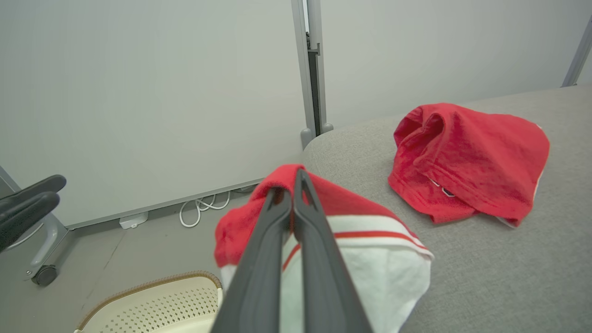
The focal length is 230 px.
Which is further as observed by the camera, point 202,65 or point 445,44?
point 445,44

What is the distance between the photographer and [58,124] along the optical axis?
615 mm

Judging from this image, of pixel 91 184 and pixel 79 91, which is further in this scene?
pixel 91 184

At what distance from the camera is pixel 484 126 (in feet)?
0.81

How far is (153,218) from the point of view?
0.88m

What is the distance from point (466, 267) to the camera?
0.696 ft

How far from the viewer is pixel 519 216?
22.5cm

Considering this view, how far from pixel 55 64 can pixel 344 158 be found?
2.495ft

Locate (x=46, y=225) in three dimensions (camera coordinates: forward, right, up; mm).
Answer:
(753, -884, -220)

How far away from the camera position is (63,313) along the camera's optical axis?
595 millimetres

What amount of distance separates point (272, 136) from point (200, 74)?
0.29 metres

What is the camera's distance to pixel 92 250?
2.552 feet

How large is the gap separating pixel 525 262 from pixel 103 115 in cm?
91.6

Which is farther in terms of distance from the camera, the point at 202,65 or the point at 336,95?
the point at 336,95

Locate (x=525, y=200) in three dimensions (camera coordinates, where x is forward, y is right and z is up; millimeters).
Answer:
(233, 249, -39)

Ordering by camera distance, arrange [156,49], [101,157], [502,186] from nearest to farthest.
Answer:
[502,186] → [156,49] → [101,157]

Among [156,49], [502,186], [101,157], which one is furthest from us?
[101,157]

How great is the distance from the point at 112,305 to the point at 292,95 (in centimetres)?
69.9

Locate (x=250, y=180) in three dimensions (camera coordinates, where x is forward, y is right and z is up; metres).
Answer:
(0.866, -0.171, -0.060)

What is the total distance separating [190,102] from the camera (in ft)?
2.20

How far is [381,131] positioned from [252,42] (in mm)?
435

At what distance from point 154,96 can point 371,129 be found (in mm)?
600

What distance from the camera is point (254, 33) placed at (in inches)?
24.12
